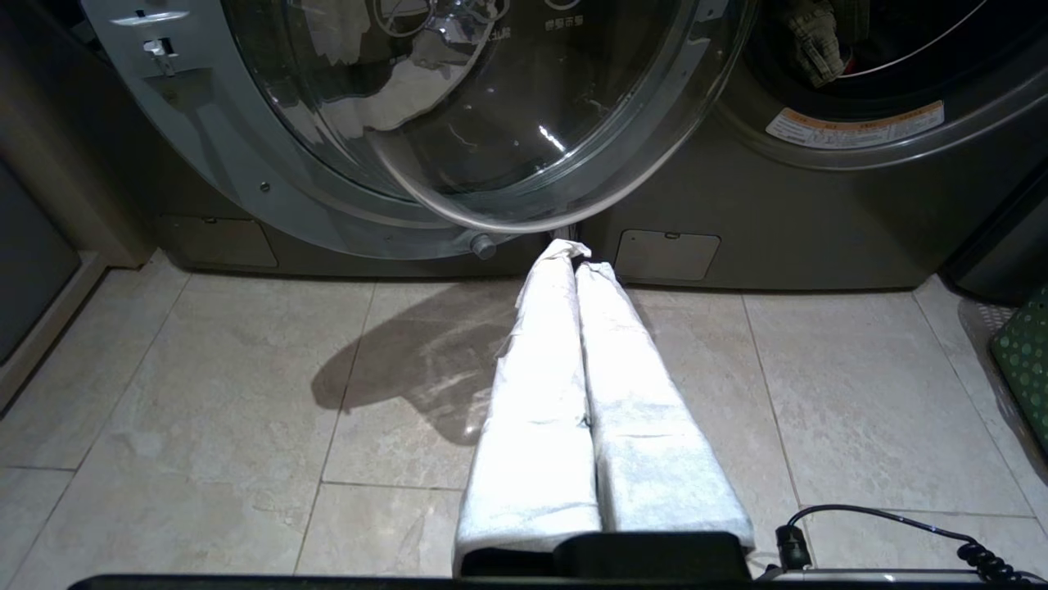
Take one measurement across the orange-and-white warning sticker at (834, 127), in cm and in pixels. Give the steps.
Physical size ≈ 24.1 cm
Edges: (766, 131), (942, 122)
Apparent size = sqrt((942 - 766)^2 + (131 - 122)^2) = 176 px
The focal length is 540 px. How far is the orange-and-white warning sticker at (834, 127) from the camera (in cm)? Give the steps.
Depth = focal length * physical size / apparent size = 540 * 24.1 / 176 = 73.9 cm
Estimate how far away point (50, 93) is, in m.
0.70
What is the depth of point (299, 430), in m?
0.80
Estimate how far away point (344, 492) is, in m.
0.74
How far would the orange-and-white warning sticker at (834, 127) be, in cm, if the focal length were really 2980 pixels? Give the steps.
Depth = focal length * physical size / apparent size = 2980 * 24.1 / 176 = 408.1 cm
